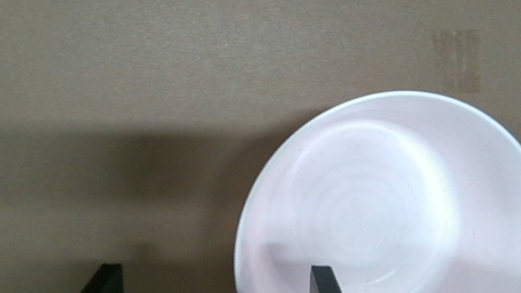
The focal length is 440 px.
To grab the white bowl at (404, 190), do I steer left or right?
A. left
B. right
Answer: B.
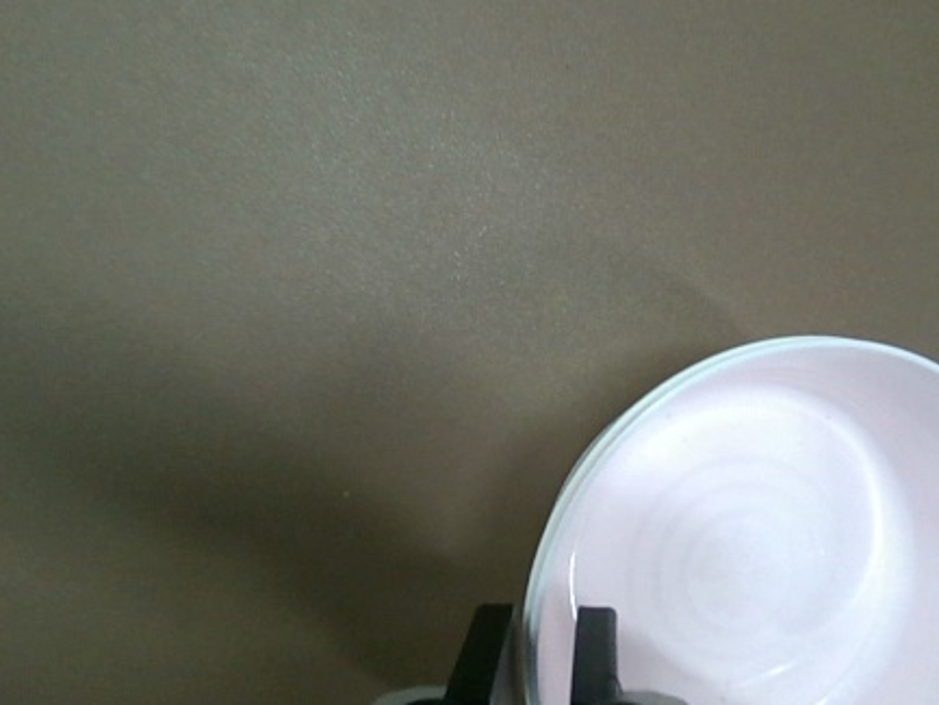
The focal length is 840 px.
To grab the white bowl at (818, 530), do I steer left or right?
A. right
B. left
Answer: A.
